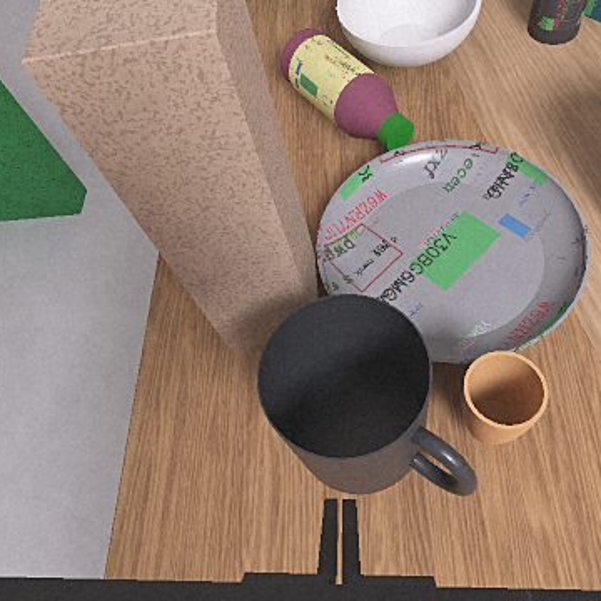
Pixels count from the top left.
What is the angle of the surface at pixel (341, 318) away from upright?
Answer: about 0°
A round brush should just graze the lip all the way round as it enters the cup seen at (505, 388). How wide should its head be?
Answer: about 41 mm
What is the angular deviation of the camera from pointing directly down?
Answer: about 31°
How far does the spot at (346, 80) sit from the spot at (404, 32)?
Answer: about 151 mm
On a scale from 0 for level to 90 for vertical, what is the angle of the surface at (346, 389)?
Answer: about 0°
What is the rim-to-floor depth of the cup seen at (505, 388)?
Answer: about 62 mm
